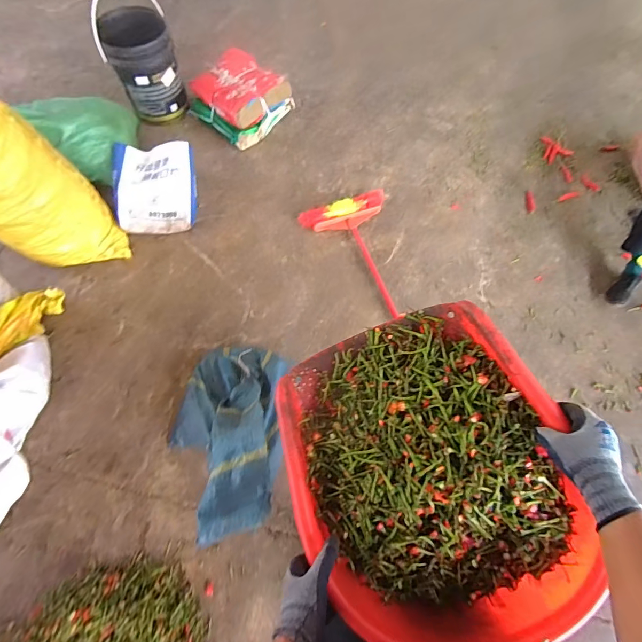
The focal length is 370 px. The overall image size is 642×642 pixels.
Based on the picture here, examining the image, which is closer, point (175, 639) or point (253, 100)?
point (175, 639)

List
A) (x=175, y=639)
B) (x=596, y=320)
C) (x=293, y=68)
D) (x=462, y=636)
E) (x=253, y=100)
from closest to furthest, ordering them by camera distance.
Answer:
(x=462, y=636), (x=175, y=639), (x=596, y=320), (x=253, y=100), (x=293, y=68)

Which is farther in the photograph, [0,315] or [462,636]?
[0,315]

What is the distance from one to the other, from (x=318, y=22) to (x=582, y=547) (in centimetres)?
257.2

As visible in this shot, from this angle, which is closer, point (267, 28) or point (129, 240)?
point (129, 240)

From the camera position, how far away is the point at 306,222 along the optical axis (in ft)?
5.286

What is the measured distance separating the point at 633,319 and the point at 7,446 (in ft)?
7.307

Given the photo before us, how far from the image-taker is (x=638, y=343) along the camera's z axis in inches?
55.98

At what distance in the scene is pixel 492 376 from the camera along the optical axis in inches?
22.59

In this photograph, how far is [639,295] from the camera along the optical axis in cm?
147.3

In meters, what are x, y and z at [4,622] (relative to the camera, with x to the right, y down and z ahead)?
(-0.873, 0.835, 1.060)

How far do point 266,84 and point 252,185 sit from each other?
1.479 feet

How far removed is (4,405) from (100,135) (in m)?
1.134

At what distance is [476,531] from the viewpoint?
0.523 metres

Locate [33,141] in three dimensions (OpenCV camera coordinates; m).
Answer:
(-0.875, -0.548, 1.189)

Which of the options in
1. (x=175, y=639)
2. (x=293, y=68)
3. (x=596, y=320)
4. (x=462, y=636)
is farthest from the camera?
(x=293, y=68)

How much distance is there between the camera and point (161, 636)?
3.306ft

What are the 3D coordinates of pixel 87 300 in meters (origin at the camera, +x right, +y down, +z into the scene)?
(-0.907, -0.077, 1.499)

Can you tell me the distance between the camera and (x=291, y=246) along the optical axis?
62.49 inches

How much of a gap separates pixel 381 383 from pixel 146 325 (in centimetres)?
114.9

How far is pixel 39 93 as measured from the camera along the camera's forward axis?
189.7 cm

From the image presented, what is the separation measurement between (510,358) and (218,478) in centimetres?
61.1

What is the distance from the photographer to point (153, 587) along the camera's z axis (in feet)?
3.523
